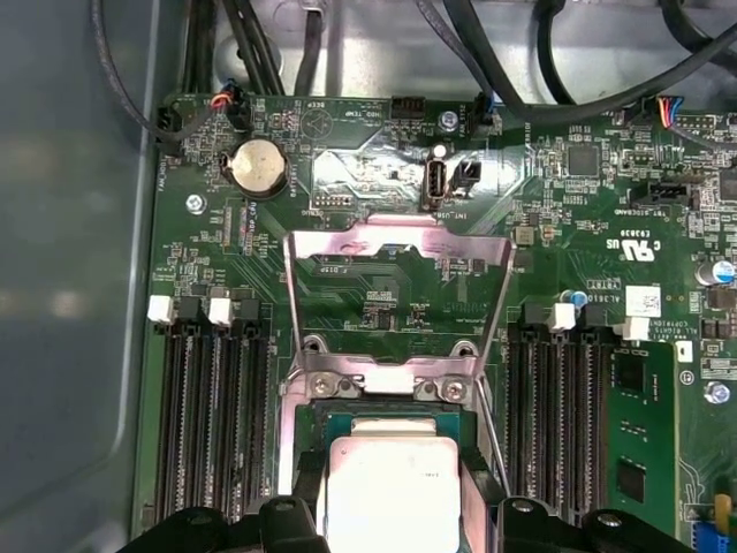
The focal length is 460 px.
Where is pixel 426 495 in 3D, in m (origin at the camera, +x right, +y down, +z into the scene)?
(0.019, 0.069, 0.145)

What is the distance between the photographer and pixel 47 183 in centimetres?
11.7

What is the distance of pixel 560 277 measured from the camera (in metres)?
0.169

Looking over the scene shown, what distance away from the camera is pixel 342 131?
0.174 meters

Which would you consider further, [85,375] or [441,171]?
[441,171]

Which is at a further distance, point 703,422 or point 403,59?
point 403,59

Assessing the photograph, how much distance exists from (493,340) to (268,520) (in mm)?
101

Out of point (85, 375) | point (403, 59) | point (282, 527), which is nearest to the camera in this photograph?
point (282, 527)

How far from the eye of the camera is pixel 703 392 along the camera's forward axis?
0.166 meters

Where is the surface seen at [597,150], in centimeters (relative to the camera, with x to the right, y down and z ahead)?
(8.8, -5.0, 17.3)

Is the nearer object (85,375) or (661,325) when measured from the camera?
(85,375)

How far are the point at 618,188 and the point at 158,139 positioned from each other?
0.172 metres

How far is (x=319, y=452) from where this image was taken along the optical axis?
0.147 metres

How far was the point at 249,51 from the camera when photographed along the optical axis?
188 mm

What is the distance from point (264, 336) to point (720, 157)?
0.186m

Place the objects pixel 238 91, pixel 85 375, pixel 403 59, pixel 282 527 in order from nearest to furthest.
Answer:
1. pixel 282 527
2. pixel 85 375
3. pixel 238 91
4. pixel 403 59

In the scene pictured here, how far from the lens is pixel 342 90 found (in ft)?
0.626

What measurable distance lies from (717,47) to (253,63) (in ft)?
0.567

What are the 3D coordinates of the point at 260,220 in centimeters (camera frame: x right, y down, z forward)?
(-3.9, -2.3, 17.1)

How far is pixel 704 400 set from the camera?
16.5 cm

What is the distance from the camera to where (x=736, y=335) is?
16.7 cm

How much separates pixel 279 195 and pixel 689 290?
0.158 metres
